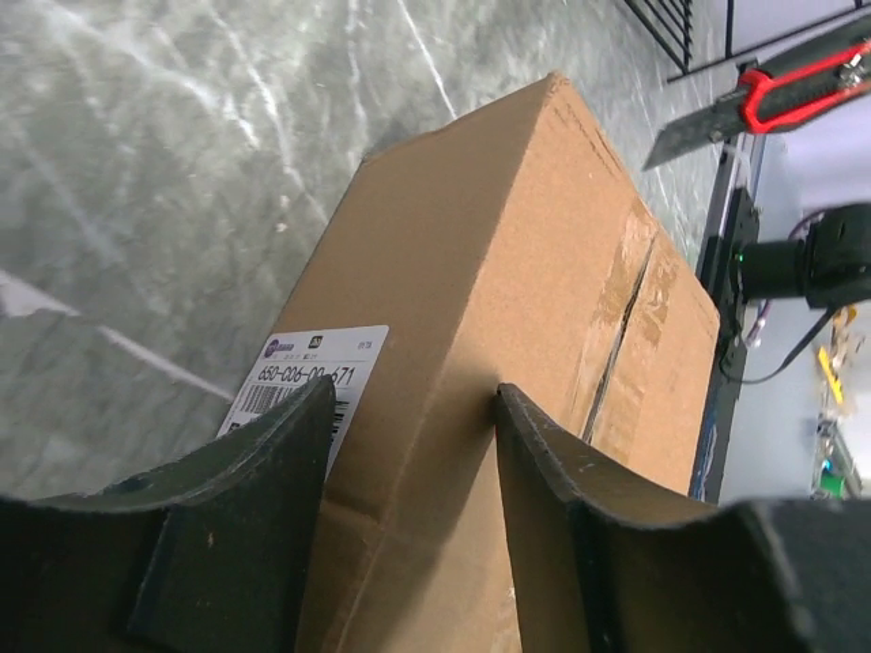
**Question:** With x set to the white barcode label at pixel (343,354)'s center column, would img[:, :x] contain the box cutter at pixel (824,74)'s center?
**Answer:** No

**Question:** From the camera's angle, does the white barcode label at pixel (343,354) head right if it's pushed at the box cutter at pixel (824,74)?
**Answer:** Yes

